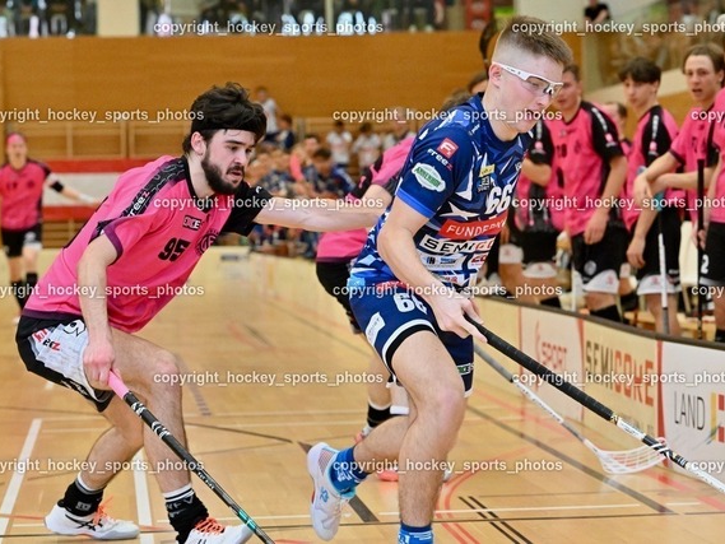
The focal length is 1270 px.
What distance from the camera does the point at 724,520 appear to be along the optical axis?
559cm

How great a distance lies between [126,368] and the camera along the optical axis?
479cm

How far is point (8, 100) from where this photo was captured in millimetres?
27567

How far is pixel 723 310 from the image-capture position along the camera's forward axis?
7.30 m

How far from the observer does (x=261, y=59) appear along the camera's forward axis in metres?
27.8

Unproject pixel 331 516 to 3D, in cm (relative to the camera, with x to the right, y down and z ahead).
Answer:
(-12, 97, 502)

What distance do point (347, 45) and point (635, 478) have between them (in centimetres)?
2233

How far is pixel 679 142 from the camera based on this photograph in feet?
26.5

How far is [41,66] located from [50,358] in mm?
23849

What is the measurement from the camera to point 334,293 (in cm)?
763

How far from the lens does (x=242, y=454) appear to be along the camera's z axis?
7365mm

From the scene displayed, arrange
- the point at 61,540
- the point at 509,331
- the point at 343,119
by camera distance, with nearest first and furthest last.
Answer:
1. the point at 61,540
2. the point at 509,331
3. the point at 343,119

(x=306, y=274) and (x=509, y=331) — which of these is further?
(x=306, y=274)

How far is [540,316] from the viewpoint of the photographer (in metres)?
8.94

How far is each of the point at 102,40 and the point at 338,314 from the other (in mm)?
14224

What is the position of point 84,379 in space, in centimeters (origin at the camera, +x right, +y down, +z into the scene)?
(-105, 41, 479)

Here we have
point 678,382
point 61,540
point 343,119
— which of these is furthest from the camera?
point 343,119

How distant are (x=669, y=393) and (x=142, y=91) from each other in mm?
22334

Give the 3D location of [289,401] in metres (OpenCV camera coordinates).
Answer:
(-0.54, 0.97, 9.47)

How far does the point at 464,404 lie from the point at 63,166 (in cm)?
2411

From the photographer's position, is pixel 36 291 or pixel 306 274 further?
pixel 306 274

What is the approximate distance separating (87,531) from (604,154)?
5.08 meters

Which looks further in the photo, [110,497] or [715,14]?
[715,14]
